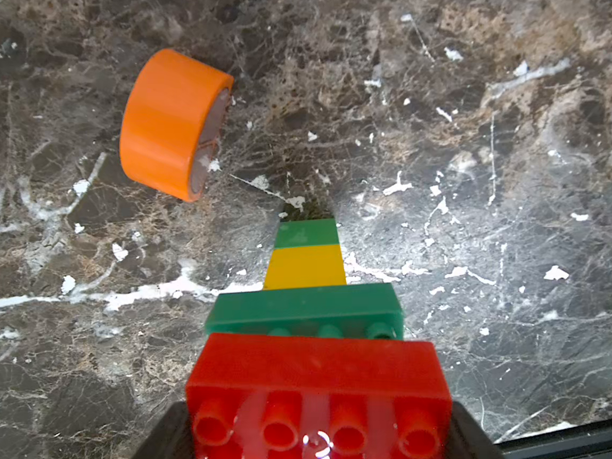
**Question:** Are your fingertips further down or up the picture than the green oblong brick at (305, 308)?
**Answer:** down

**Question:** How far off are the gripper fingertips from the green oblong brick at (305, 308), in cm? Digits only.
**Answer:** 3.1

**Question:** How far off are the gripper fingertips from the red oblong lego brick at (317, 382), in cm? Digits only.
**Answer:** 1.7

